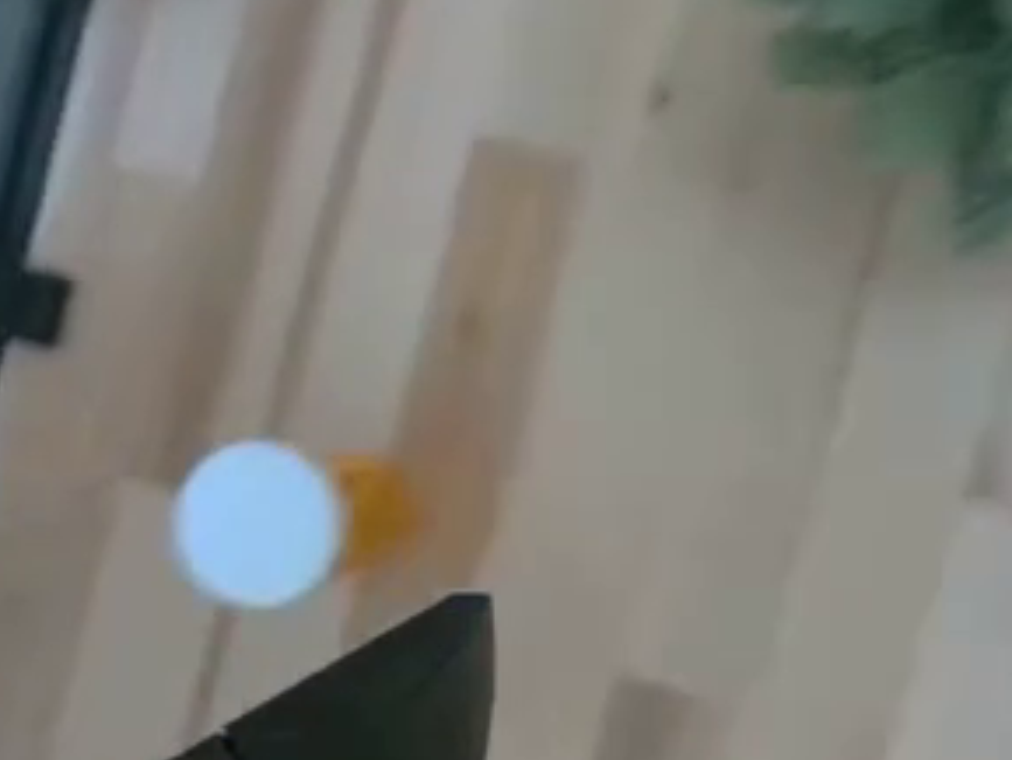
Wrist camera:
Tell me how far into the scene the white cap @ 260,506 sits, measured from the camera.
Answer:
about 31.1 cm
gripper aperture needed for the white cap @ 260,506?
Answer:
about 4.7 cm
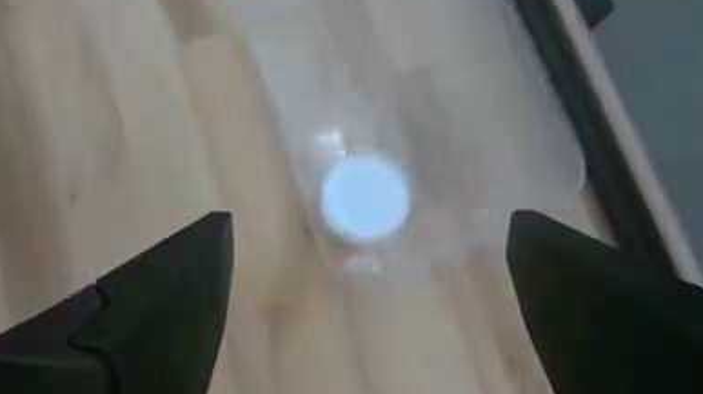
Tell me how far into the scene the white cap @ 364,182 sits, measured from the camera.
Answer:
about 30.2 cm
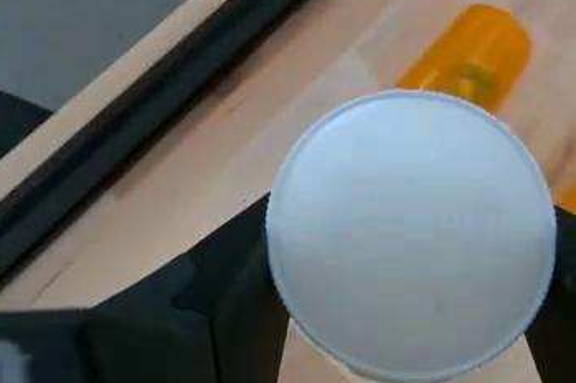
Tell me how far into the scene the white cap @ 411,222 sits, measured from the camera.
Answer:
about 7.8 cm
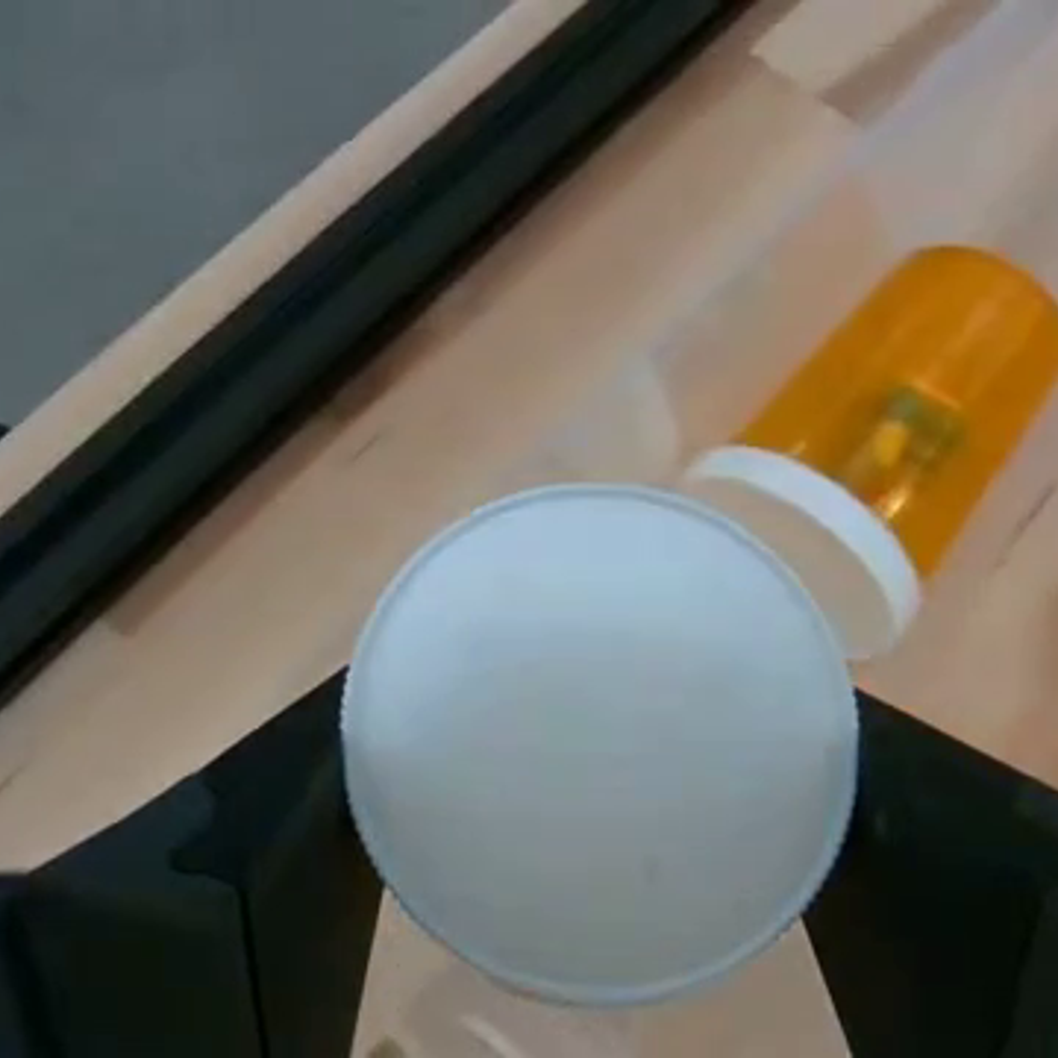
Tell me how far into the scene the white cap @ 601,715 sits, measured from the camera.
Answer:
about 7.9 cm
